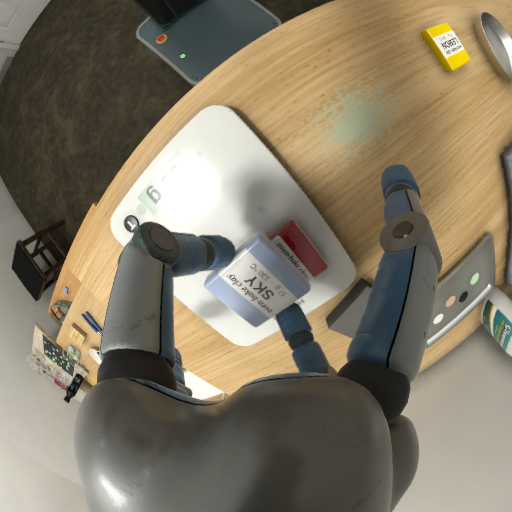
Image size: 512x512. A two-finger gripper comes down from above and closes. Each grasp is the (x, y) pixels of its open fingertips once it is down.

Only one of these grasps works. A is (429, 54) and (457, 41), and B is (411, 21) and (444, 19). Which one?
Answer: A

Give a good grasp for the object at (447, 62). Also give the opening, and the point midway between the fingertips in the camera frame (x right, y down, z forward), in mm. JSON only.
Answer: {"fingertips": [[432, 18], [457, 78]], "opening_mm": 83, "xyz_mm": [219, -240, 98]}

